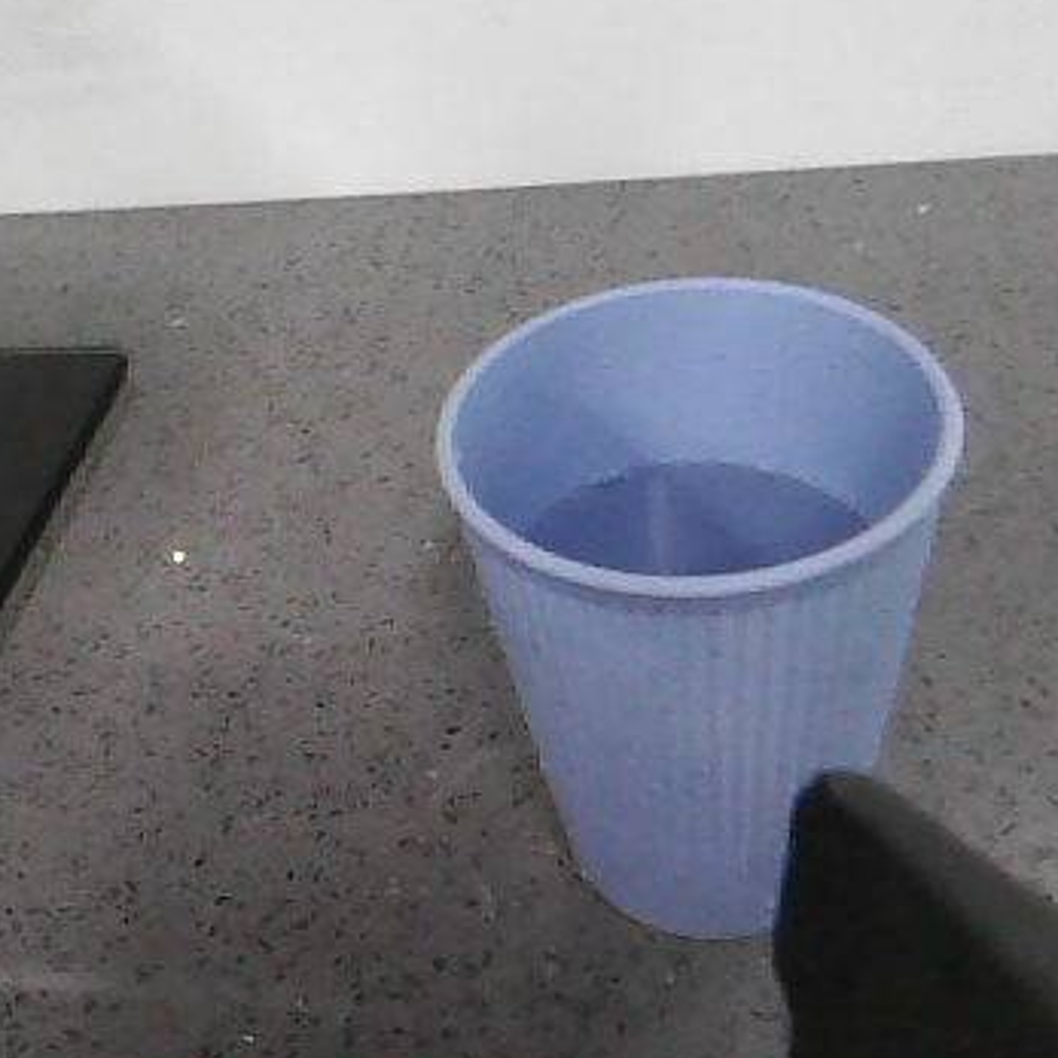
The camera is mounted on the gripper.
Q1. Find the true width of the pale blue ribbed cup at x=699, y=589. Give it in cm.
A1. Approximately 7.7 cm.

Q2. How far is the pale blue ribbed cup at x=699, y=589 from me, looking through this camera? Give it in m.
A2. Roughly 0.213 m.

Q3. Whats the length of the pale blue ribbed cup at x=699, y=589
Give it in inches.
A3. 4.7 in or so.

